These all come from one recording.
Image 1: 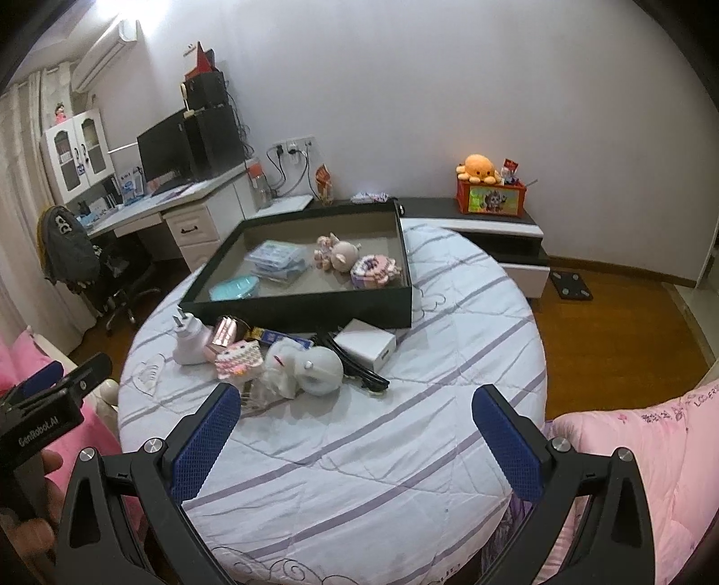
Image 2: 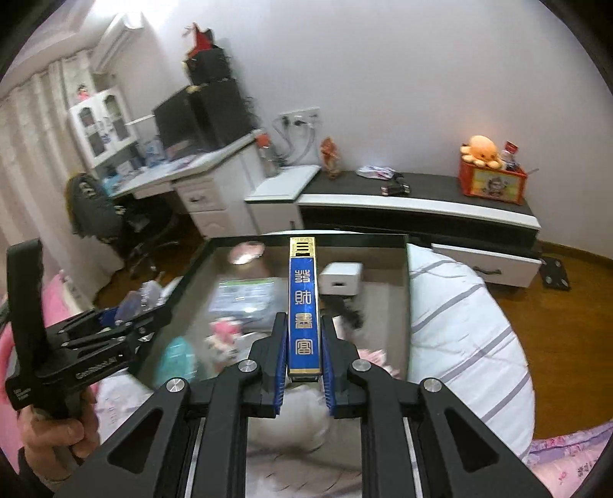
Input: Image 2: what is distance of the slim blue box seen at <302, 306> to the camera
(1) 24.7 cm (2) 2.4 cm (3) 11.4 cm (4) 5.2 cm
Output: (3)
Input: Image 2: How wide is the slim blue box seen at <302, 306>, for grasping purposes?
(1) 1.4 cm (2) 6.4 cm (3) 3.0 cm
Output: (1)
